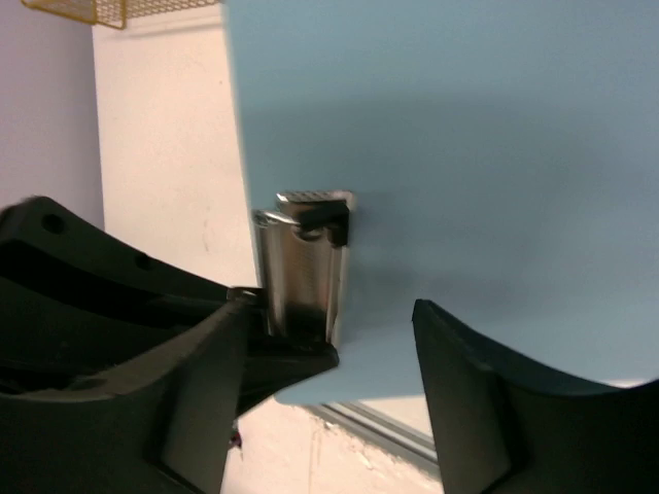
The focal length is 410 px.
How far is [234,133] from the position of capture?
472mm

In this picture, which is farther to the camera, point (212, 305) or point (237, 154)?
point (237, 154)

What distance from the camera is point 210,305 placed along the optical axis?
0.509ft

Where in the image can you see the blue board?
(443, 124)

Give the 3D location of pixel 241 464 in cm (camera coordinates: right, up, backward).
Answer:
(-13.2, -30.5, -57.0)

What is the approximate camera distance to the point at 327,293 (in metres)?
0.146

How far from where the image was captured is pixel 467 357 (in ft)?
0.298

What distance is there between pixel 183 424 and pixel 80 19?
0.601 metres

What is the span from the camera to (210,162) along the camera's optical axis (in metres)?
0.502

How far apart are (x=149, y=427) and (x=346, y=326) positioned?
102 millimetres

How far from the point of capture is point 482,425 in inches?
3.22

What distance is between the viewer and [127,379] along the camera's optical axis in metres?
0.079

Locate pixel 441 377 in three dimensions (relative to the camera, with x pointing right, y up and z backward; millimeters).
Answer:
(30, -35, -112)

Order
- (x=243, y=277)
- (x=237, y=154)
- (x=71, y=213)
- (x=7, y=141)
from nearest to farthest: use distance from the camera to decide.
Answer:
(x=71, y=213)
(x=237, y=154)
(x=243, y=277)
(x=7, y=141)

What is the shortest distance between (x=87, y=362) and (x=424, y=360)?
0.105 m

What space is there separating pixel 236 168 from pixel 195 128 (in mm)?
87

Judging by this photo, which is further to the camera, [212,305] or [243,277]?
[243,277]

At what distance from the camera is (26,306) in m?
0.118
